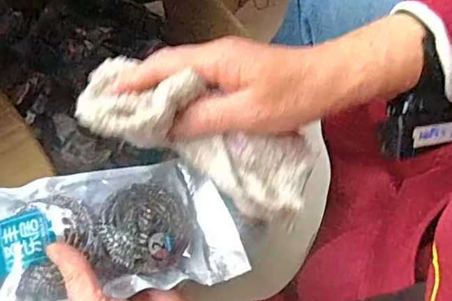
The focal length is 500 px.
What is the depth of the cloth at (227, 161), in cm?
31.6
